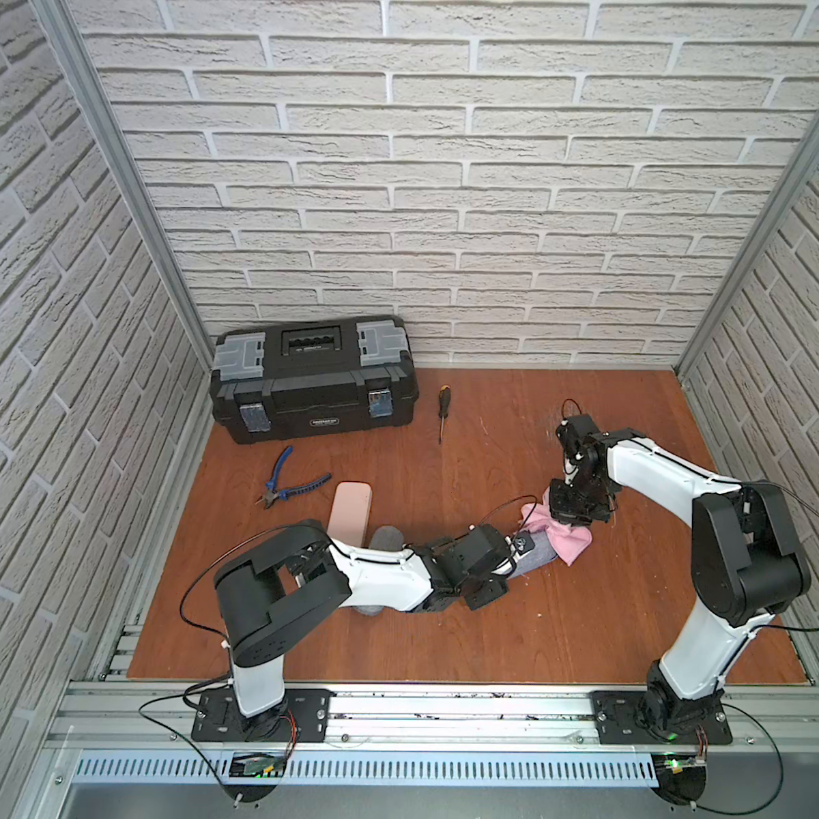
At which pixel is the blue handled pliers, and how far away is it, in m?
(271, 495), 0.983 m
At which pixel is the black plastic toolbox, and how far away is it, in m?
(354, 374), 0.971 m
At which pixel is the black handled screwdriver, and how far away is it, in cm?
(444, 394), 114.9 cm
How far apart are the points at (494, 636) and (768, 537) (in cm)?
46.4
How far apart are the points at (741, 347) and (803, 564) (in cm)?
69.2
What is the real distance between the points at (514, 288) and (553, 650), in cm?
73.1
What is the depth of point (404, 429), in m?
1.117
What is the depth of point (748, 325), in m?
1.032
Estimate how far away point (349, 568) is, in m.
0.515
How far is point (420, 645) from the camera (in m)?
0.826
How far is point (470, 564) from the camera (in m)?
0.688
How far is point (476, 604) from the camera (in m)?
0.800
